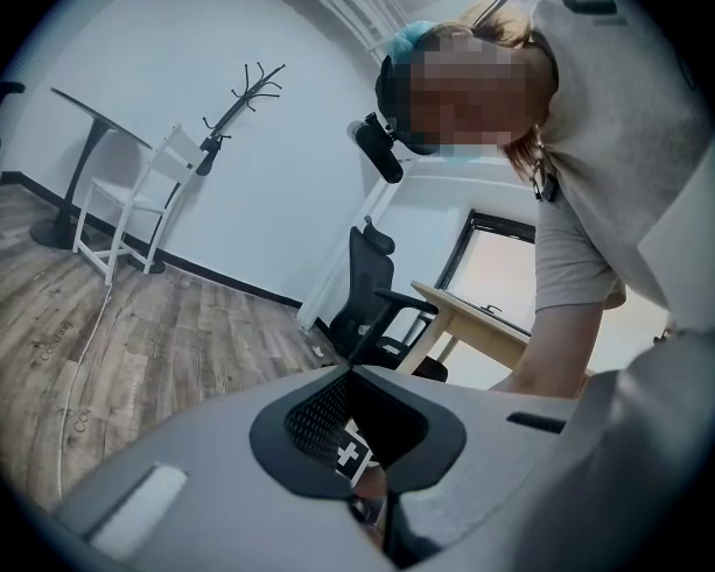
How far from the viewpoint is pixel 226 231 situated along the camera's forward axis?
48.64 inches

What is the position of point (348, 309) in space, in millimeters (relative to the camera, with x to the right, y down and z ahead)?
(-47, 119, 891)

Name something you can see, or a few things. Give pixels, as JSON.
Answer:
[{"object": "thin cable", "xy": [84, 348]}]

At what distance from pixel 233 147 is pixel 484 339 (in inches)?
73.68

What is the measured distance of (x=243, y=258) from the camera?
1.417 meters

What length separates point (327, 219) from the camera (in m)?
1.734

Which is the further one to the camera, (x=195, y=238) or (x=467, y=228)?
(x=467, y=228)

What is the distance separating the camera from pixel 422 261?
139.2 centimetres

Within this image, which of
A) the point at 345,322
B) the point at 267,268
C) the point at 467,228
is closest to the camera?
the point at 345,322

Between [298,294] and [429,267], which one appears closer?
[429,267]

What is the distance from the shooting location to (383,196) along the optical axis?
5.416 feet

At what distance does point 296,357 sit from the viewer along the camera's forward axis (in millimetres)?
1132

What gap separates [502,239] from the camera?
1.293 meters

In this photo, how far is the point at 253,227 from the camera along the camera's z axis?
53.62 inches

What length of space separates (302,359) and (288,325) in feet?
1.485

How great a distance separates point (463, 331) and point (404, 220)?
57.59 inches

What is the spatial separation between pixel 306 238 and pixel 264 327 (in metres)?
0.952

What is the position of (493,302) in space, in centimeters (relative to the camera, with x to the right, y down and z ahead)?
(109.4, 13.7, 122.2)
